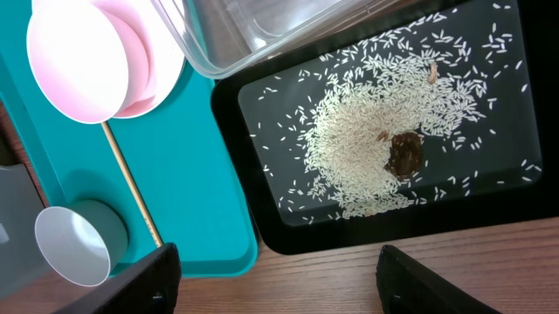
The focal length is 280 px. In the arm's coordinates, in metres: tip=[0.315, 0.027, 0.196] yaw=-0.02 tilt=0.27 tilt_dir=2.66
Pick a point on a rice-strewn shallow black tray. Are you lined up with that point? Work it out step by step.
Rice-strewn shallow black tray: pixel (498, 203)
Going straight down, the gripper lands at: (327, 130)
Offset right in the picture ≈ 0.155 m
Offset up in the picture ≈ -0.055 m
Picture right, in the arm's axes = (cos(yaw), sin(yaw)) = (cos(-0.02), sin(-0.02)) = (1.000, -0.020)
Picture up, in the arm's axes = (-sin(yaw), cos(yaw)) = (0.020, 1.000)
Move = offset right × picture right + offset up × picture up = 0.155 × (1.000, -0.020) + (-0.055) × (0.020, 1.000) = (0.154, -0.058) m
Target = tip + move = (0.315, 0.027) + (0.154, -0.058) = (0.469, -0.031) m
Distance to move = √(0.154² + (-0.058)²) = 0.165 m
Lined up (within 0.02 m)? 0.165 ≥ 0.02, so no
